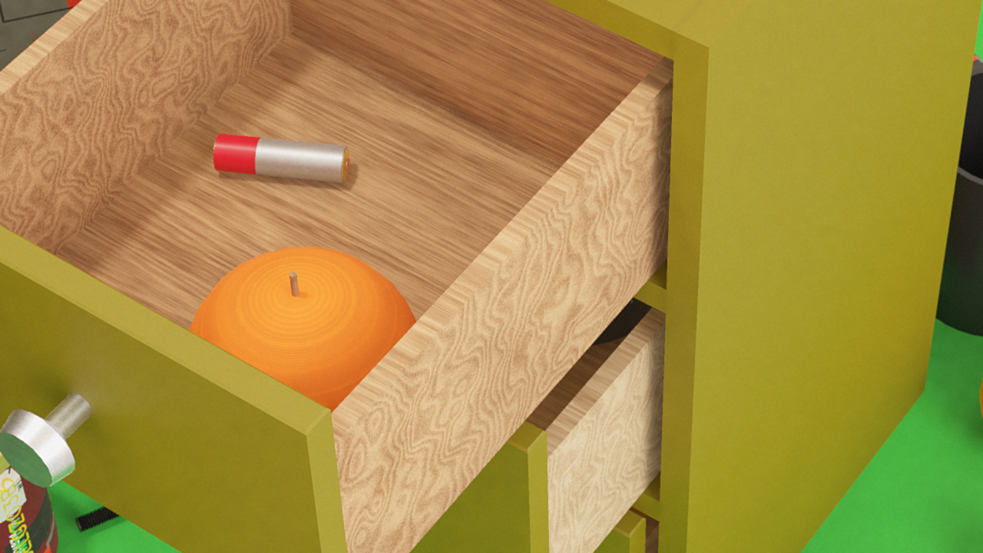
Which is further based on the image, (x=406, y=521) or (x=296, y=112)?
(x=296, y=112)

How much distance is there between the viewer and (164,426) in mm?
878

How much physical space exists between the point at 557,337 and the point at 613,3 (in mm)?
123

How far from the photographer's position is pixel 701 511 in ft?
3.652

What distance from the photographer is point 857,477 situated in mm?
1292

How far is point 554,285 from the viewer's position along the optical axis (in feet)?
3.082

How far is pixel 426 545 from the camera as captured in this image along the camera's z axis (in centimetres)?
107.5

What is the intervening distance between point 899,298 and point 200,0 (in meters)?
0.365

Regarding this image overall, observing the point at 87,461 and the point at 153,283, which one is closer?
the point at 87,461

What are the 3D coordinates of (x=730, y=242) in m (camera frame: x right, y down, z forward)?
(0.087, -0.013, 1.002)

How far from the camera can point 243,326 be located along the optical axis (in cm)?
90.5

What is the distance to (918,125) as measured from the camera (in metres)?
1.131

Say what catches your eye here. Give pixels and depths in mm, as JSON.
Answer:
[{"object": "battery", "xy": [281, 158], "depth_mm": 1036}]

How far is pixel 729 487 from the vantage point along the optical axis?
113.1cm

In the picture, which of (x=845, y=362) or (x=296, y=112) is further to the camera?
(x=845, y=362)

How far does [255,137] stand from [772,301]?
21.1 centimetres

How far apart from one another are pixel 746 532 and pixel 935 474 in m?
0.153

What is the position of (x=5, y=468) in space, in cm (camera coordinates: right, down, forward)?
(-21.2, 8.4, 119.7)
